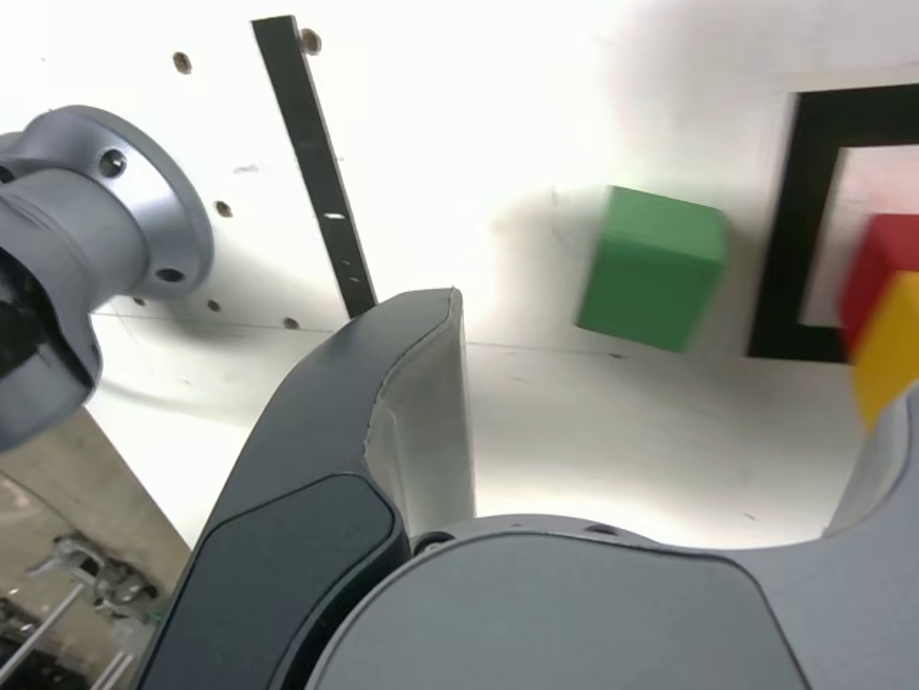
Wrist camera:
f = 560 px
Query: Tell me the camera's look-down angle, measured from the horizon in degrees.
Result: around 47°
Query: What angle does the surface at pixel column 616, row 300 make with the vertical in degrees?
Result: around 88°
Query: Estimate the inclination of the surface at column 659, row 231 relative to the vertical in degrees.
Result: around 0°
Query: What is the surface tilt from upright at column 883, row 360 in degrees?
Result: around 2°
